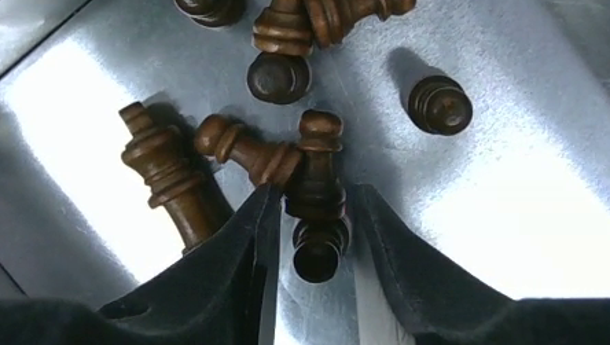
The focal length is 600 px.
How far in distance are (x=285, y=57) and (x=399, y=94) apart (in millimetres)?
35

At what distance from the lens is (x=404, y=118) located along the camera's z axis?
161 millimetres

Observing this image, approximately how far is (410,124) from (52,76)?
99 millimetres

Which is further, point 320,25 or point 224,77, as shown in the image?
point 224,77

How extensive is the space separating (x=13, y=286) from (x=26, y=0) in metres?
0.086

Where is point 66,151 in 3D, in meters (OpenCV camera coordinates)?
(-0.067, -0.006, 0.169)

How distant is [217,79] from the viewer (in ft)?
0.533

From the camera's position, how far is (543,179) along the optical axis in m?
0.161

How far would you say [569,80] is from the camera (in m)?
0.155

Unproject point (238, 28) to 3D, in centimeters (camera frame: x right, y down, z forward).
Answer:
(-1.8, -3.9, 15.9)

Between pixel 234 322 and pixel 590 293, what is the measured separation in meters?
0.127

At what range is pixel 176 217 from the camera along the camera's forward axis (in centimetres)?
15.7

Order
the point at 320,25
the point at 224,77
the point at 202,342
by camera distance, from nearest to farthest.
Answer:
the point at 202,342
the point at 320,25
the point at 224,77

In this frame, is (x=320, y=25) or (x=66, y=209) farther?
(x=66, y=209)

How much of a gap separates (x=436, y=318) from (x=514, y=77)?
10.4 cm

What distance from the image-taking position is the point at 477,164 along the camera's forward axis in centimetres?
16.1

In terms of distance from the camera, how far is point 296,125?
163 mm

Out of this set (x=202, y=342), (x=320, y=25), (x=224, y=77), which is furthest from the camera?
(x=224, y=77)

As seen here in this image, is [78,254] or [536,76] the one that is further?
[78,254]

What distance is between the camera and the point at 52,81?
0.166 m

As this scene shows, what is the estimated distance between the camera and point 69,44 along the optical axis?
0.163 m

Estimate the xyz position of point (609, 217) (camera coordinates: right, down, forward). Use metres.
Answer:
(0.083, 0.012, 0.161)

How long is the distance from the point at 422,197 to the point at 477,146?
0.067 ft
